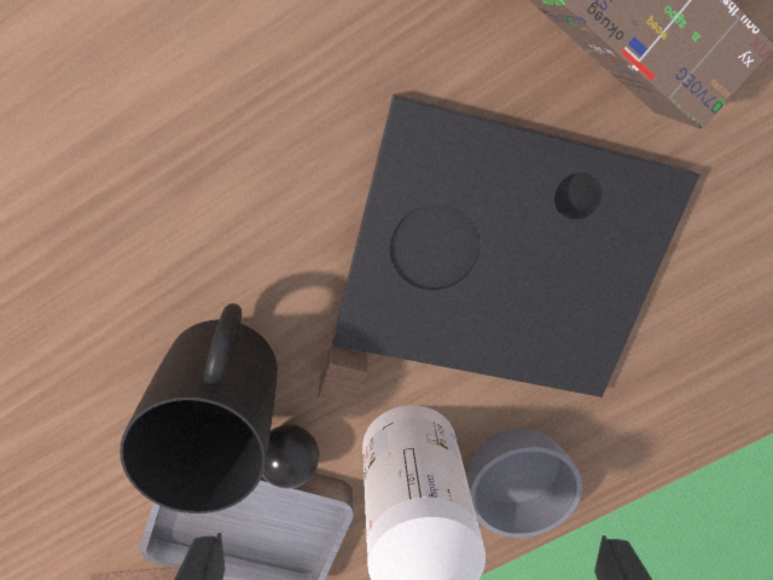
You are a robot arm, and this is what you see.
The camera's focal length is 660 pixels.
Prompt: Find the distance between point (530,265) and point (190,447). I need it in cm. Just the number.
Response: 22.8

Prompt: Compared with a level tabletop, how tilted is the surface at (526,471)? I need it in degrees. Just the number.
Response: 0

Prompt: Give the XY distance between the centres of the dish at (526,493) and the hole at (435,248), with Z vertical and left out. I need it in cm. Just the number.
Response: 17.9

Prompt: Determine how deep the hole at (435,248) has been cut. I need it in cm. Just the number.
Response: 0.3

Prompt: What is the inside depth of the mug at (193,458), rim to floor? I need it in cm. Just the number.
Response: 8.7

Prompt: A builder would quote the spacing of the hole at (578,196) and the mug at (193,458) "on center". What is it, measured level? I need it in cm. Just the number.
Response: 23.9

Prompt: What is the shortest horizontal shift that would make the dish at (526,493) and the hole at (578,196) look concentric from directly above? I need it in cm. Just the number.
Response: 19.8

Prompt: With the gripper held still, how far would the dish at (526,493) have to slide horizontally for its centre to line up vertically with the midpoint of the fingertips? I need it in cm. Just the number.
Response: 21.6

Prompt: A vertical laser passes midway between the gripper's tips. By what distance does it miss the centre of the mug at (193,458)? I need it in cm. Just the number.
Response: 14.0

